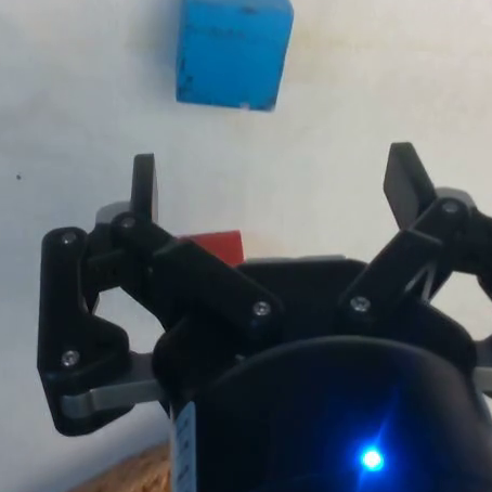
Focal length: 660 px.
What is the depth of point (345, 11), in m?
0.349
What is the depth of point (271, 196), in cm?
41.4
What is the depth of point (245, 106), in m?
0.325
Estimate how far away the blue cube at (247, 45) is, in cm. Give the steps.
Real size ≈ 5.1 cm
Edges: (177, 40), (286, 49)
Apparent size = √((286 - 177)² + (49 - 40)²) = 109 px
Depth = focal length × real size / apparent size = 660 × 5.1 / 109 = 30.9 cm
